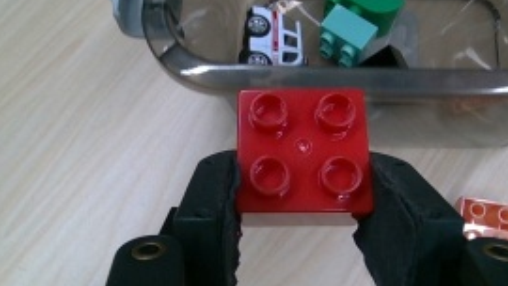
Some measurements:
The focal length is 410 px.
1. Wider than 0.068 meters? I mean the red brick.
no
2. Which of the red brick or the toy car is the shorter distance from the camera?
the red brick
